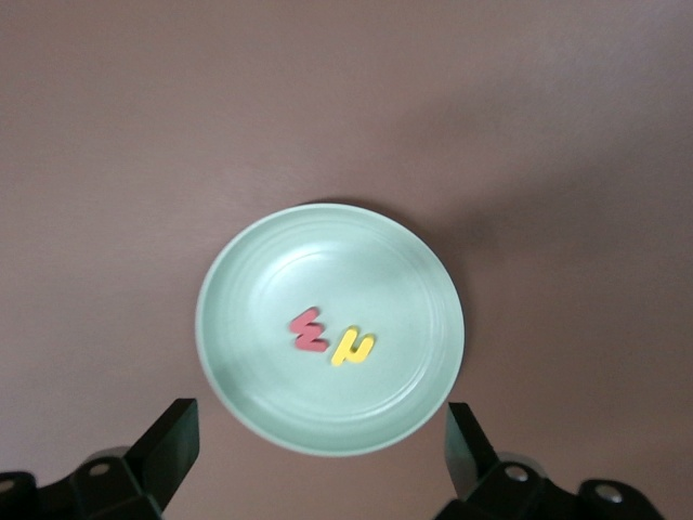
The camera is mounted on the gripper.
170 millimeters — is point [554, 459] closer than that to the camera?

no

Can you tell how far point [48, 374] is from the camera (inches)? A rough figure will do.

It's roughly 14 inches from the lens.

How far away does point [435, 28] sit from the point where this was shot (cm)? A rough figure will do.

It's about 28 centimeters away.

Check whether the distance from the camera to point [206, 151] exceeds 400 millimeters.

no

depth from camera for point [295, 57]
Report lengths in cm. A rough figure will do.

That's 30 centimeters.

